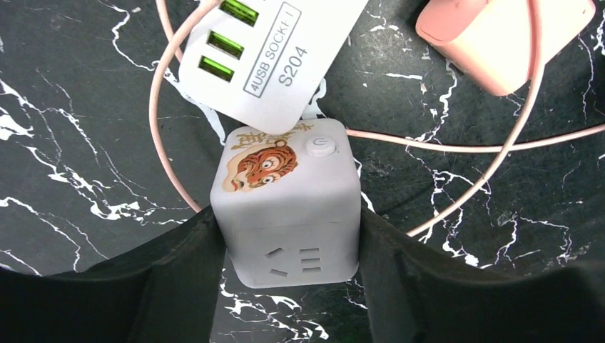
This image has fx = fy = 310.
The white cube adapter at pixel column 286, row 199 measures 2.1 inches across.
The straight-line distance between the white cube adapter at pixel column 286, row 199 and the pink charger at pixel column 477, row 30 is 3.4 inches.
